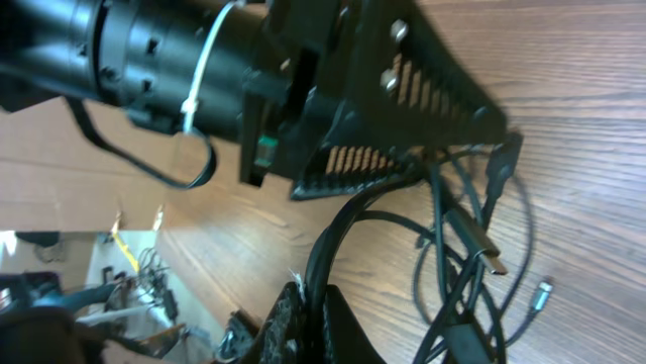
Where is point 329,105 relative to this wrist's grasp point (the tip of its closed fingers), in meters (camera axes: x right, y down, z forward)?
(0.003, -0.057, 0.003)

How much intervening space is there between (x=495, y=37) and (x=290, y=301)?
42.1 cm

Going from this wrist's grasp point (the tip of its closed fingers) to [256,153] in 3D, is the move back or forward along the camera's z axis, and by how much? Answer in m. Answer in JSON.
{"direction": "forward", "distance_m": 0.039}

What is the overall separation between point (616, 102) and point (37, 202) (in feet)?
3.160

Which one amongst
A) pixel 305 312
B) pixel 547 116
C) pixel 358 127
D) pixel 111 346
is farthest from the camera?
pixel 547 116

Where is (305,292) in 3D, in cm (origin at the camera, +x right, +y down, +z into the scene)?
(-0.4, 3.0, 8.6)

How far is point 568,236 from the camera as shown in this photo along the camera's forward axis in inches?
12.59

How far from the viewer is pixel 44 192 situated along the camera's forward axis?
689mm

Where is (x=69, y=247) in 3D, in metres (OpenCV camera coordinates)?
(-2.415, 0.642, 3.116)

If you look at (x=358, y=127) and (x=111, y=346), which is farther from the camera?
(x=111, y=346)

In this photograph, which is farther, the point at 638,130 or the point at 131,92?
the point at 638,130

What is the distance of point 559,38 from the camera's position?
342 mm

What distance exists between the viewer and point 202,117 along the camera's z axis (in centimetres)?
12.8

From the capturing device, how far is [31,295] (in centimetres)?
239.4

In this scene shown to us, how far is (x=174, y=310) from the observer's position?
7.981 feet

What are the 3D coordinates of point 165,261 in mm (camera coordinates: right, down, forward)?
(-407, 212, 853)

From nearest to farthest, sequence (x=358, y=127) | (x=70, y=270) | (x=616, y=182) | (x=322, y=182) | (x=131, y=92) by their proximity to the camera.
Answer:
(x=358, y=127) < (x=131, y=92) < (x=322, y=182) < (x=616, y=182) < (x=70, y=270)

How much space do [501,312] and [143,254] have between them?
10.214ft

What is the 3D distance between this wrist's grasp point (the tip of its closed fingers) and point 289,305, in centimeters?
2.1

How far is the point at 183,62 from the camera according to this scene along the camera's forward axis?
118mm

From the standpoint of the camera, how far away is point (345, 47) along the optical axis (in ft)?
0.333

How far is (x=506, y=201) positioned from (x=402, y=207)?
12.4 centimetres

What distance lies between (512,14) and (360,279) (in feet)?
1.253

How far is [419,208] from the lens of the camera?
1.383 ft

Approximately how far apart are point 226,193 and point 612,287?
2.046 feet

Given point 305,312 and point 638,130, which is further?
point 638,130

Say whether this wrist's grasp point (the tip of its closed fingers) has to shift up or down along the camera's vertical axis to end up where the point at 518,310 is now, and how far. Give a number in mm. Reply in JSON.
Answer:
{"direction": "down", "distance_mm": 102}
